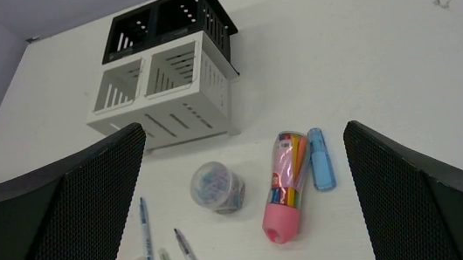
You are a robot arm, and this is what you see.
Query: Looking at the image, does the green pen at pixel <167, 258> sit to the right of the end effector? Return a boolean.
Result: false
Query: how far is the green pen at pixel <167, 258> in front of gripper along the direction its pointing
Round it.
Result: 0.03 metres
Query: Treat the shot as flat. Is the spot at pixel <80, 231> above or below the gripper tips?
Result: below
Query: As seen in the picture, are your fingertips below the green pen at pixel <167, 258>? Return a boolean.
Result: false
